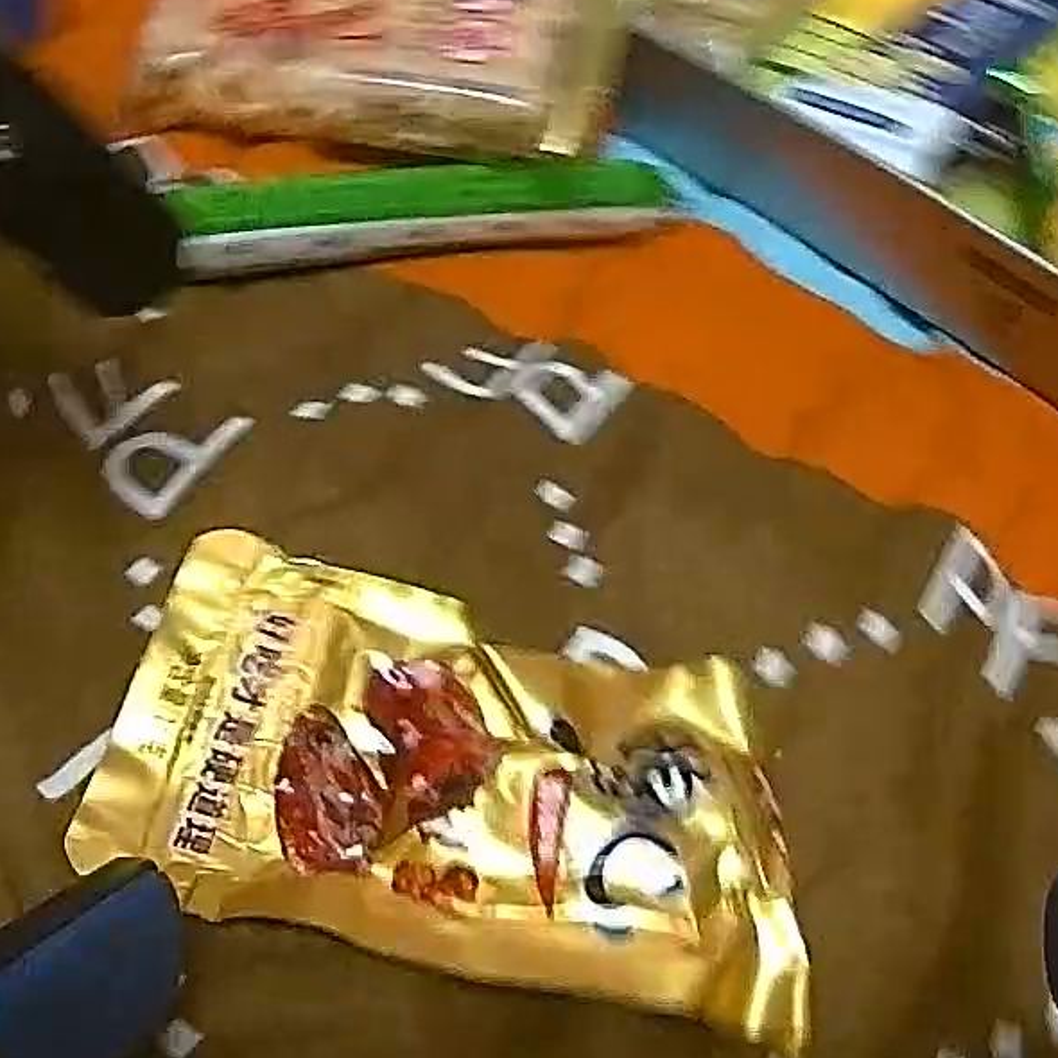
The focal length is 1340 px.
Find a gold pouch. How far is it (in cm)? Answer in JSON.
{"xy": [323, 755], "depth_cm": 18.4}
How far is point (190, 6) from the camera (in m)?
0.276
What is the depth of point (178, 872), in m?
0.167
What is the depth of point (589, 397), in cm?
24.9
